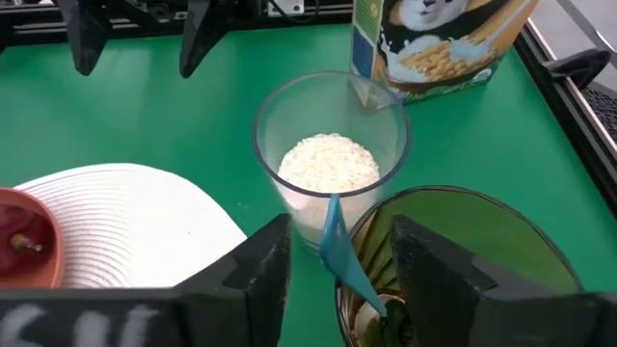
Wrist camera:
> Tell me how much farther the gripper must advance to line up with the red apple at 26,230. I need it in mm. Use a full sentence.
Measured along the approach axis, the fingertips are short of the red apple at 26,230 by 126 mm.
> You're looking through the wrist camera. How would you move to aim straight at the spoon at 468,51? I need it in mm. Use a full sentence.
For the TCP to aim directly at the spoon at 468,51, the required in-plane correction is 152 mm right and 63 mm up.
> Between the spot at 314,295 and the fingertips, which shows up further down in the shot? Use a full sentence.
In the shot, the spot at 314,295 appears further down.
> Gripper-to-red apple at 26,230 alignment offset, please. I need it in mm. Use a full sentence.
In the wrist camera view, aligning the jaws with the red apple at 26,230 takes a move of 245 mm left and 77 mm down.
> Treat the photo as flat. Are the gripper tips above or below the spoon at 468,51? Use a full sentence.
The gripper tips appear below the spoon at 468,51 in the photo.
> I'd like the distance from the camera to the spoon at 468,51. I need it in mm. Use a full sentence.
The camera is separated from the spoon at 468,51 by 319 mm.
